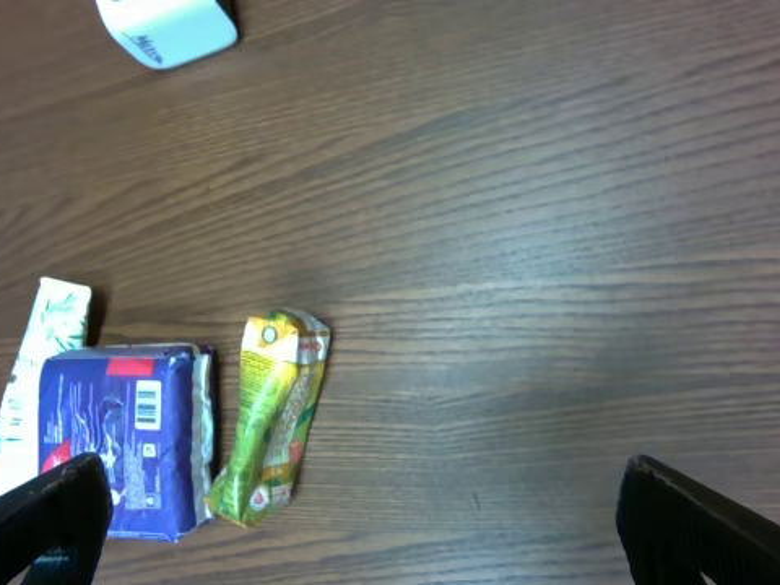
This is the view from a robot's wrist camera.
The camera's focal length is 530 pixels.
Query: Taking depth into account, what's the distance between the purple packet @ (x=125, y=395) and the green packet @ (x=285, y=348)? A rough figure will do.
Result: 5 inches
